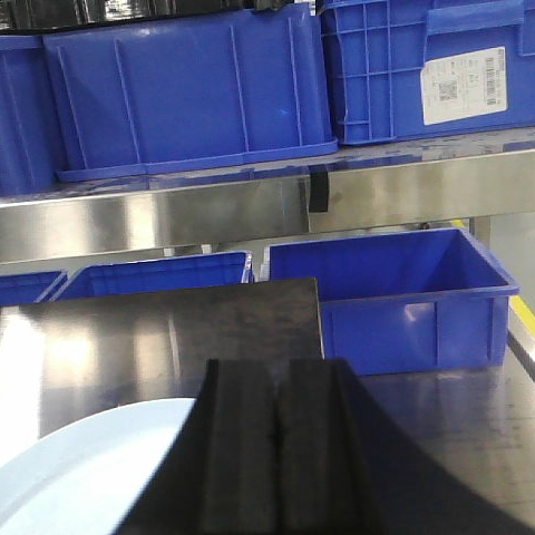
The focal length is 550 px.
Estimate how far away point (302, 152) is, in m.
0.65
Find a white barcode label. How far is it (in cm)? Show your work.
Pixel: (465, 84)
Endpoints: (422, 93), (506, 78)
Apparent size = √((506 - 422)² + (93 - 78)²) = 85 px
Real size ≈ 9.8 cm
Distance from the camera = focal length · real size / apparent size = 550 · 9.8 / 85 = 63.4 cm
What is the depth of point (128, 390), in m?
0.39
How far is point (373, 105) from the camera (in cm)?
65.8
